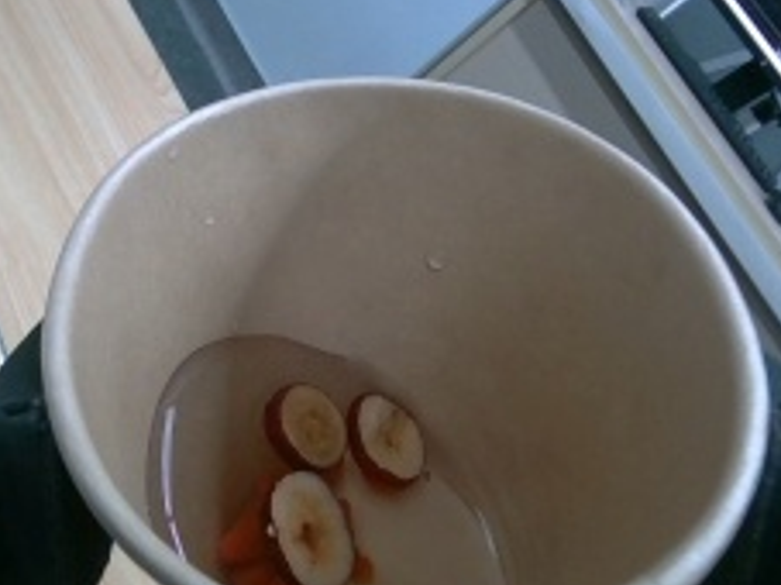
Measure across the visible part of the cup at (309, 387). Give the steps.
Real size ≈ 6.7 cm
Edge pixels: (46, 387), (765, 387)
Size in pixels = 765 - 46 = 719 px
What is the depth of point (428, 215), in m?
0.11
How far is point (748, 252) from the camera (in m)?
1.21
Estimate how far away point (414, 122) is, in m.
0.10
